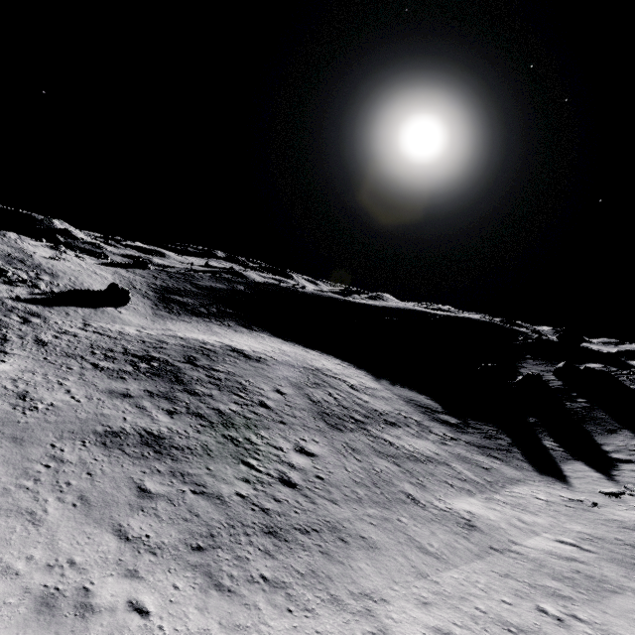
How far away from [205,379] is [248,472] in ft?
36.3

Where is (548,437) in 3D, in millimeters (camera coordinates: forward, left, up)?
(26531, -19277, -9991)

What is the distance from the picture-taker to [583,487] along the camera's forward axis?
19.7 metres

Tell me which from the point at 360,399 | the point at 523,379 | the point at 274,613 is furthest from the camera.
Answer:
the point at 523,379

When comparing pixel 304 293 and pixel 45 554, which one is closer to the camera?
pixel 45 554

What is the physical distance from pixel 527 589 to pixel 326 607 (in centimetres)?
776

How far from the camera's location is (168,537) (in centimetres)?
1093

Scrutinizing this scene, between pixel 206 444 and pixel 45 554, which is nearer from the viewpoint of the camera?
pixel 45 554

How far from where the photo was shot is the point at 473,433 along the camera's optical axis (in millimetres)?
26953

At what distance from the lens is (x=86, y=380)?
20.5 m

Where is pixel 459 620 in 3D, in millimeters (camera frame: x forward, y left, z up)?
(9992, -4481, -9539)

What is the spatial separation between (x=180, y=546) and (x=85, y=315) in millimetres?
32821

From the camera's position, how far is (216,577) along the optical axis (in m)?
9.86

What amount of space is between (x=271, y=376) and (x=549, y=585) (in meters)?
21.6

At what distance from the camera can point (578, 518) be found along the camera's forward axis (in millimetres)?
16906

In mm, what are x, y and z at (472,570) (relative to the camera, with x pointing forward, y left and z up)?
(12523, -6125, -9960)

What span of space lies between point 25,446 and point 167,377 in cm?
1036

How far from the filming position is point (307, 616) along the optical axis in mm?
9281

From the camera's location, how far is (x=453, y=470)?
67.8 ft

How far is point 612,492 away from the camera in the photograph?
18719 millimetres

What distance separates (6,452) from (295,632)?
1304 centimetres

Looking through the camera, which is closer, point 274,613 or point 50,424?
point 274,613

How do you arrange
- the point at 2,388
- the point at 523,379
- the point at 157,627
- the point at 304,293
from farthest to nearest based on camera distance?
the point at 304,293
the point at 523,379
the point at 2,388
the point at 157,627
